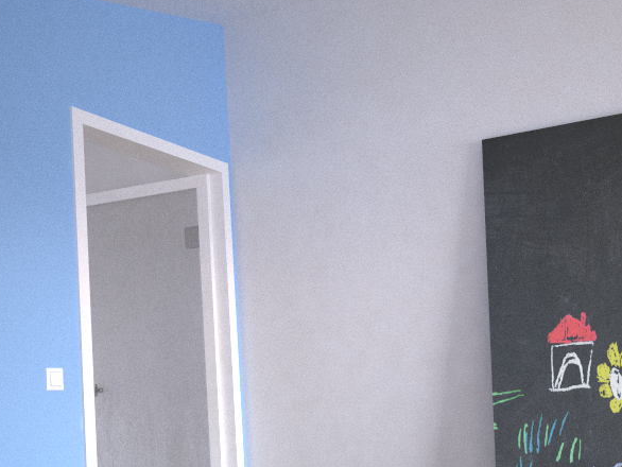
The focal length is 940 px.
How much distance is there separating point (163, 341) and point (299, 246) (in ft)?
2.66

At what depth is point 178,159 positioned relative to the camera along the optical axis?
170 inches

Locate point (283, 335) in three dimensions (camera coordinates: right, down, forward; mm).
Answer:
(-126, 478, 4390)

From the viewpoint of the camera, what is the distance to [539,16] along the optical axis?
3991mm

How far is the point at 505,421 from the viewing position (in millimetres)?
3651

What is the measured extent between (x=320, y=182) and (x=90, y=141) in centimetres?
103

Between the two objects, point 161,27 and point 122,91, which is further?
point 161,27

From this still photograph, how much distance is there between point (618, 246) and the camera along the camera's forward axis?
3599mm

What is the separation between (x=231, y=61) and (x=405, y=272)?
55.9 inches

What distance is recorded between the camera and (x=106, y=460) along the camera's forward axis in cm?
461

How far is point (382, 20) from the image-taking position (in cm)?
436

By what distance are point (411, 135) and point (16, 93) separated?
64.5 inches

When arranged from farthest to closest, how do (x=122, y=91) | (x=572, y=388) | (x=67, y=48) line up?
(x=122, y=91)
(x=67, y=48)
(x=572, y=388)

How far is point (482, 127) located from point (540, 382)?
1.13 m

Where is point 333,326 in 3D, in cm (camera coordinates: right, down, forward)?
(10, 42, 427)

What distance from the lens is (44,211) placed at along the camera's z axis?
354 centimetres

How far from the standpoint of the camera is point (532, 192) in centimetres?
383

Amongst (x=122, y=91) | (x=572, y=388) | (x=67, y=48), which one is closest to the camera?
(x=572, y=388)

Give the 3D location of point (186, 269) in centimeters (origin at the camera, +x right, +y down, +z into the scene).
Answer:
(-59, 17, 457)

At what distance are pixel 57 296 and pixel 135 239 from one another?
3.99 ft

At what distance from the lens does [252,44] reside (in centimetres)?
470

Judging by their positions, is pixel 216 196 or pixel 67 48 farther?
pixel 216 196

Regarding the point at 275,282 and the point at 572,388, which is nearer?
the point at 572,388
